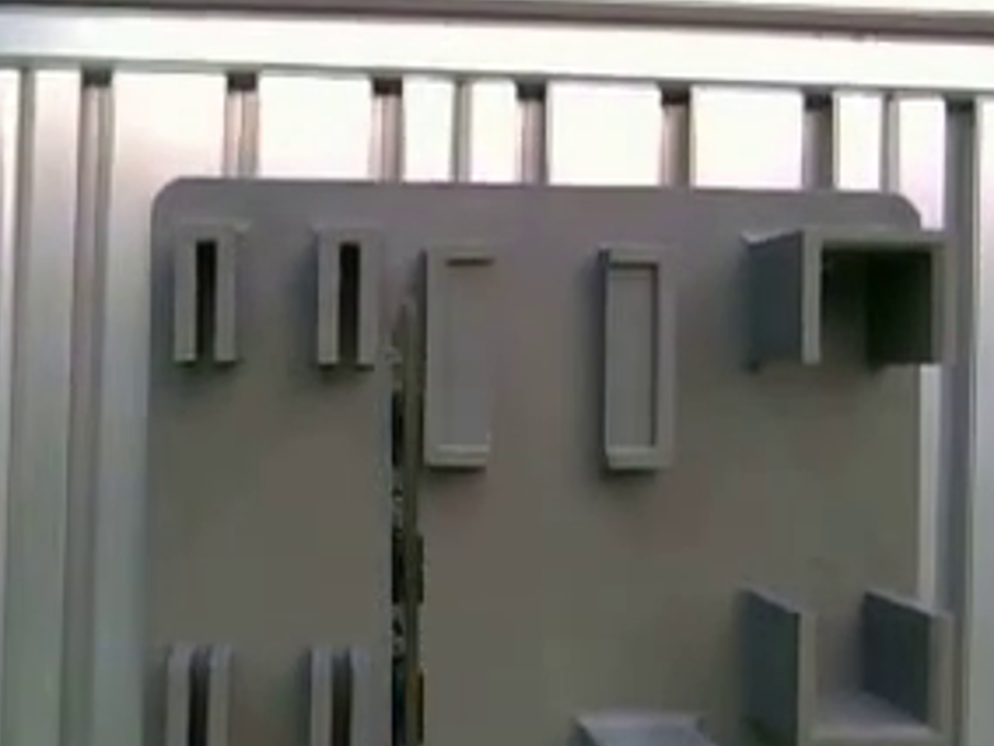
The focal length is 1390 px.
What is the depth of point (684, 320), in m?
0.372
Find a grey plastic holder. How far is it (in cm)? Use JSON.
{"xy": [687, 674], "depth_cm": 37.1}
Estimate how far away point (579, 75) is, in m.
0.381
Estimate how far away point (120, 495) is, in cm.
37.5
